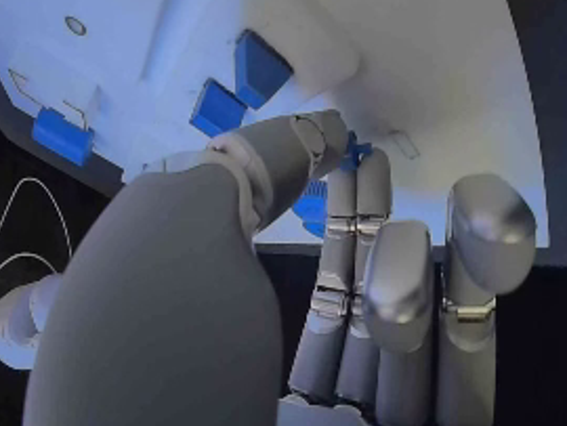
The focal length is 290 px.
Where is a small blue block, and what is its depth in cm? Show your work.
Pixel: (261, 70)
Opposite edges: (235, 53), (274, 91)
Apparent size = sqrt((274 - 235)^2 + (91 - 53)^2) = 54 px
Actual size: about 1.8 cm
Depth = focal length * actual size / apparent size = 290 * 1.8 / 54 = 9.7 cm
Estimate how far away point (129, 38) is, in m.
0.109
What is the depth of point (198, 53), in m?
0.109
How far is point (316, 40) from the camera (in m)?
0.089
